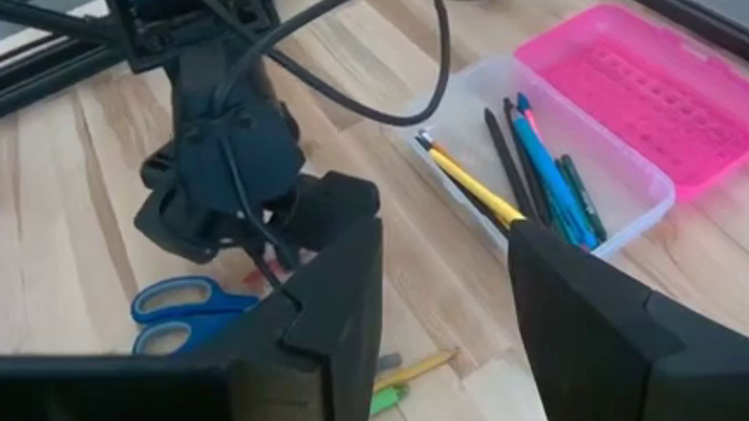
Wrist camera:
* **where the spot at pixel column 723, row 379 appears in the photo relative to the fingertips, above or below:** below
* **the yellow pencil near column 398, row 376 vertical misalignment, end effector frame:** down 230 mm
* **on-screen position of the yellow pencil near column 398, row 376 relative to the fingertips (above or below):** below
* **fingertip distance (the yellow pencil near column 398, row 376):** 312 mm
